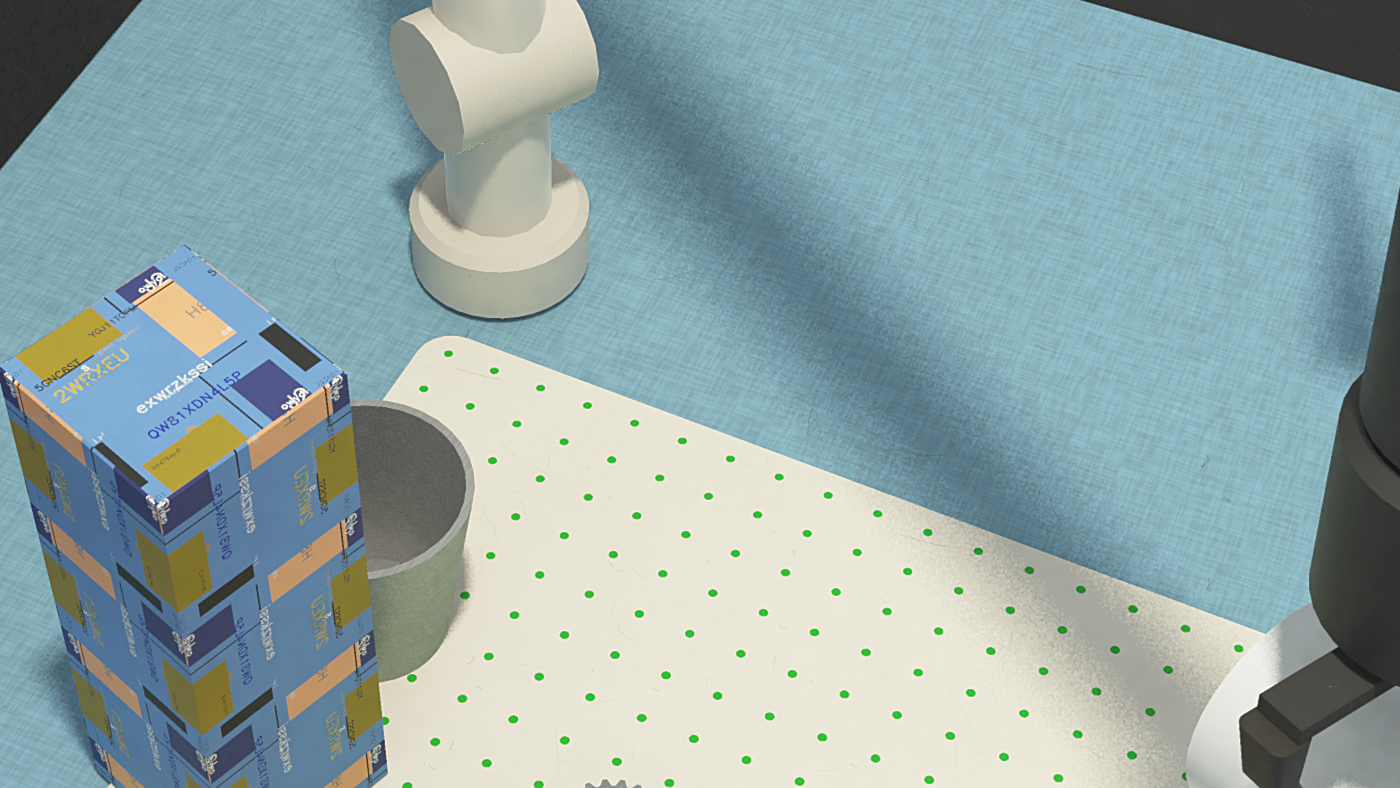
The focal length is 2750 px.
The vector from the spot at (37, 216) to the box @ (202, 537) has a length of 38.8cm.
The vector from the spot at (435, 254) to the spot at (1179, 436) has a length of 30.2cm.
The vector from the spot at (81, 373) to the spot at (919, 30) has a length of 53.7cm.
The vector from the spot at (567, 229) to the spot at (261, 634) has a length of 29.6cm.
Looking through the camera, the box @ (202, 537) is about 79.4cm away.
